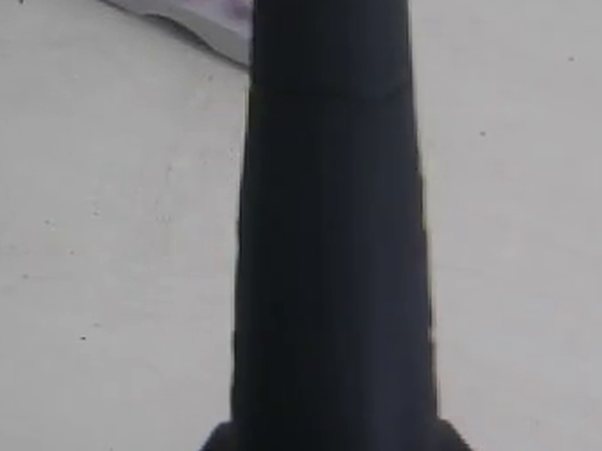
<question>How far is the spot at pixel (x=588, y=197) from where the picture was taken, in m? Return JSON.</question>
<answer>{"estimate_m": 0.286}</answer>
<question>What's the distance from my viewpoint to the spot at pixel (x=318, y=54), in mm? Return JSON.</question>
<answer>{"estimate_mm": 95}</answer>
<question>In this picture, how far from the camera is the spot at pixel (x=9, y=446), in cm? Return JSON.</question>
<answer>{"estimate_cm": 26.4}</answer>
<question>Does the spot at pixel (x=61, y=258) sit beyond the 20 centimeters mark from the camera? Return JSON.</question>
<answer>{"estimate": true}</answer>
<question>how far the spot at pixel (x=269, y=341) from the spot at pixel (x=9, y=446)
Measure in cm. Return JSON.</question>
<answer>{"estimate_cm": 20.4}</answer>
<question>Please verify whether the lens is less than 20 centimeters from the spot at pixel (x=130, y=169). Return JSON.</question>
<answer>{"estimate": false}</answer>
